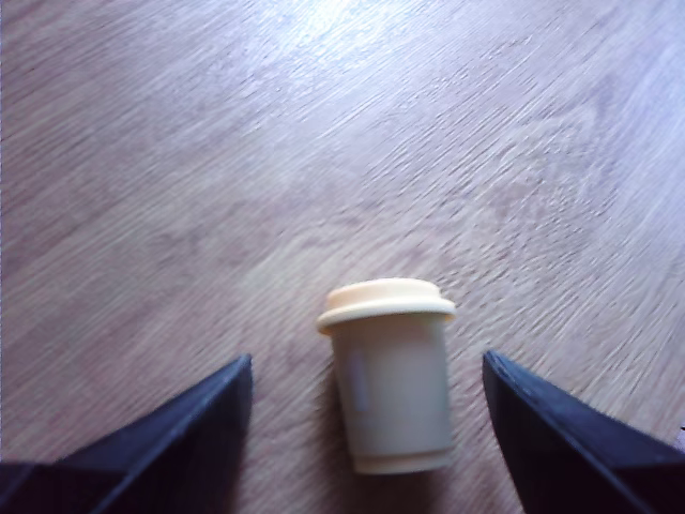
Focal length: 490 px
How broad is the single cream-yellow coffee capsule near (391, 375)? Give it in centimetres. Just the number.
2.8
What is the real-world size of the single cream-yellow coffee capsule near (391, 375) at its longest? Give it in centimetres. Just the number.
4.5
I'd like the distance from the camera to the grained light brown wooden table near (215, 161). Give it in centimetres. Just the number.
17.2
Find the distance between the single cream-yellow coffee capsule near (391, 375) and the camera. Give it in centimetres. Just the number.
11.5
